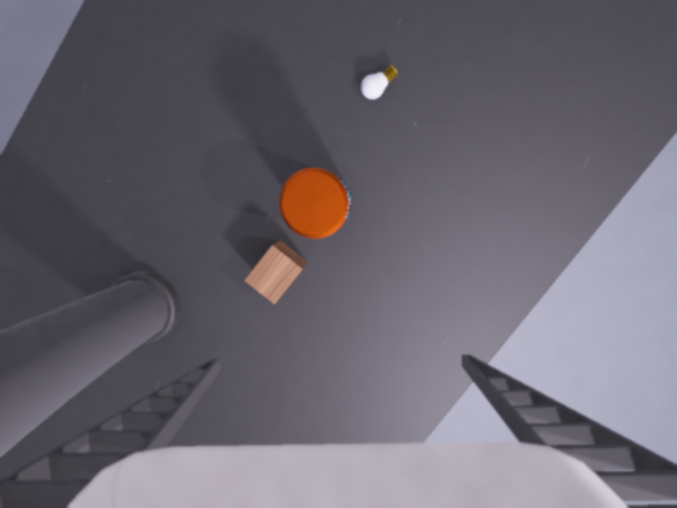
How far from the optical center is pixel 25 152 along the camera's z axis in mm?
517

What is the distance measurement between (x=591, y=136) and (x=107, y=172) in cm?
58.0

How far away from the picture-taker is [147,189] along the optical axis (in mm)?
516

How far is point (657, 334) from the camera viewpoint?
3.880 ft

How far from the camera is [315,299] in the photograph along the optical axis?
52.5 centimetres

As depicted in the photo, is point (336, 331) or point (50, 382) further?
point (336, 331)

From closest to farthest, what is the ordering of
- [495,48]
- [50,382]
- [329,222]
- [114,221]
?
[50,382] < [329,222] < [495,48] < [114,221]

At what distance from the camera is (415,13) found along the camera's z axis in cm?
47.1

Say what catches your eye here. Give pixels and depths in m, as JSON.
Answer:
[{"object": "can", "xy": [314, 203], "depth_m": 0.386}, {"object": "block", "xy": [275, 271], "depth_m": 0.473}, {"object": "bulb", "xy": [377, 82], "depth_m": 0.461}]

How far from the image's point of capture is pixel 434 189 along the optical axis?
0.498 meters

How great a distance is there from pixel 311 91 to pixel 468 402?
106.8cm

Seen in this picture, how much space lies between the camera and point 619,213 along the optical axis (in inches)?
44.88

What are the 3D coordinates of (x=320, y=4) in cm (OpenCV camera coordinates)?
(-2.0, -28.4, 47.5)

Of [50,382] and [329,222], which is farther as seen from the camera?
[329,222]

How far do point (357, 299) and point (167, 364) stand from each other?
0.872 feet

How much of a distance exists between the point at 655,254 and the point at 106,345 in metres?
1.335

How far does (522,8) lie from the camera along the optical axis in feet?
1.525

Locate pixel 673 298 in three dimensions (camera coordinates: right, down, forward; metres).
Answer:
(0.938, 0.124, 1.166)
